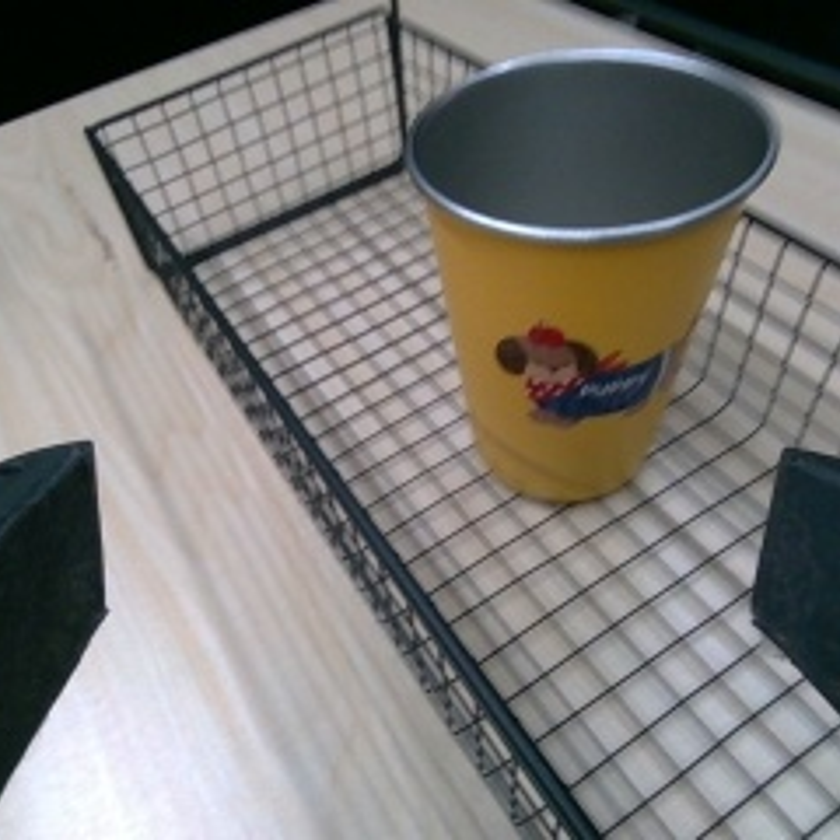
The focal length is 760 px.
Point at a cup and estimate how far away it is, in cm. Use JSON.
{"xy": [582, 264], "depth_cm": 16.1}
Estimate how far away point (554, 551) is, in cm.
23.8
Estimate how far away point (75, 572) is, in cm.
8.4
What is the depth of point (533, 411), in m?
0.208
